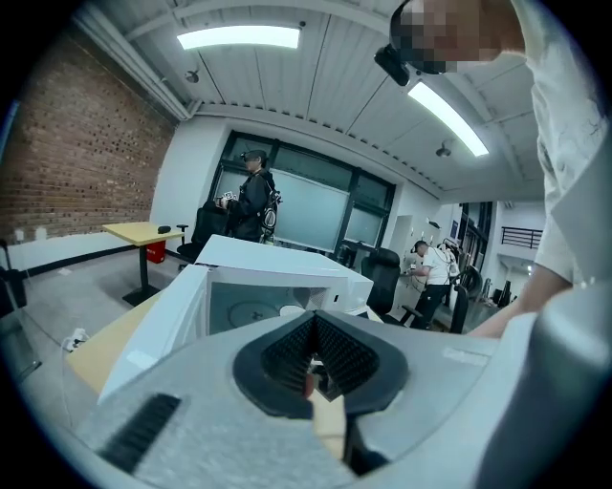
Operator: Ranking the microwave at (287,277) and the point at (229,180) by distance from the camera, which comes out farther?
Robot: The point at (229,180)
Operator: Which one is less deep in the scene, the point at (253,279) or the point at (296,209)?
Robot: The point at (253,279)
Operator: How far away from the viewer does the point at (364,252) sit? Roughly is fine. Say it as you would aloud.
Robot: Two hundred ninety centimetres
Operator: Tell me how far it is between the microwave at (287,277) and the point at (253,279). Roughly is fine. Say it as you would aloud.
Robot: Seven centimetres
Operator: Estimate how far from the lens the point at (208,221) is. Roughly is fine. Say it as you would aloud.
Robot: One hundred ninety-one centimetres
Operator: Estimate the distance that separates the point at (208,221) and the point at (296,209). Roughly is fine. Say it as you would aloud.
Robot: One hundred fifty centimetres
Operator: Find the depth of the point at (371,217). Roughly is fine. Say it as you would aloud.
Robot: Two hundred eighty-three centimetres
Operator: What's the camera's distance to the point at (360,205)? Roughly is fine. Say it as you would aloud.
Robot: Two hundred seventy-seven centimetres
